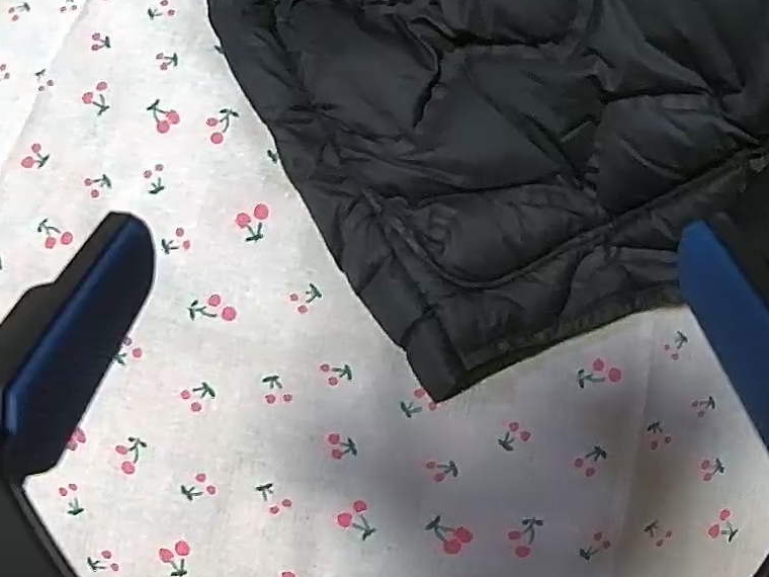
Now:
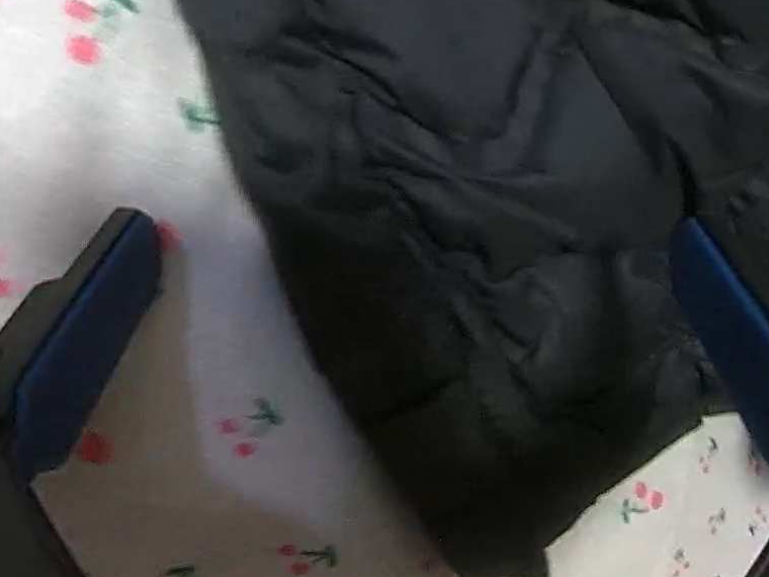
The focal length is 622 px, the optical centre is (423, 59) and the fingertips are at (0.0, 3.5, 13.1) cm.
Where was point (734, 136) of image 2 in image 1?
[561, 104]
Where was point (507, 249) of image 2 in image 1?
[416, 193]
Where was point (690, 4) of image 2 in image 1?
[514, 32]
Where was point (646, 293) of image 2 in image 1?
[539, 213]
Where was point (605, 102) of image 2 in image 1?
[485, 106]
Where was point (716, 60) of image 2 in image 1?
[543, 59]
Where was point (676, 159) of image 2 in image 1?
[540, 129]
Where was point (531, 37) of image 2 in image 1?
[430, 80]
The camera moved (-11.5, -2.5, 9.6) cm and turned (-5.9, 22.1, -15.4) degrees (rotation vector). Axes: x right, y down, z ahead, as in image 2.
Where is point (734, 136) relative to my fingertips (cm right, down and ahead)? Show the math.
Match in image 1: (561, 104)
Lens distortion: significant, but it mostly cancels in the depth
With the camera's turn undone = (561, 104) rotated by (5.9, -22.1, 15.4) degrees = (312, 42)
Parallax in x = 312 - 734 = -422 px
Pixels from centre = 312 - 423 = -111 px
Depth = (focal length * move right - pixels from centre * move ahead) / parallax = (622 * (-11.5) - (-111) * 9.6) / (-422) = (-7153 - (-1065.6)) / (-422) = -6087.4 / (-422) = 14.4 cm
Right of the camera ~ 7.9 cm
Down from the camera ~ 2.0 cm
From the fingertips = (right, down, depth) - fingertips = (7.9, 2.0, 14.4) - (0.0, 3.5, 13.1) = (7.9, -1.5, 1.3) cm
If I closed now, would that point be between the fingertips? no
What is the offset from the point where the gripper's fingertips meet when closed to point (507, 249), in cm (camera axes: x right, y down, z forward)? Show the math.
Match in image 1: (416, 193)
Lens distortion: small
With the camera's turn undone = (416, 193) rotated by (5.9, -22.1, 15.4) degrees = (137, 95)
Parallax in x = 137 - 507 = -370 px
Pixels from centre = 137 - 423 = -286 px
Depth = (focal length * move right - pixels from centre * move ahead) / parallax = (622 * (-11.5) - (-286) * 9.6) / (-370) = (-7153 - (-2745.6)) / (-370) = -4407.4 / (-370) = 11.9 cm
Right of the camera ~ 1.7 cm
Down from the camera ~ 3.8 cm
From the fingertips = (right, down, depth) - fingertips = (1.7, 3.8, 11.9) - (0.0, 3.5, 13.1) = (1.7, 0.3, -1.2) cm
If I closed now, would that point be between the fingertips? yes
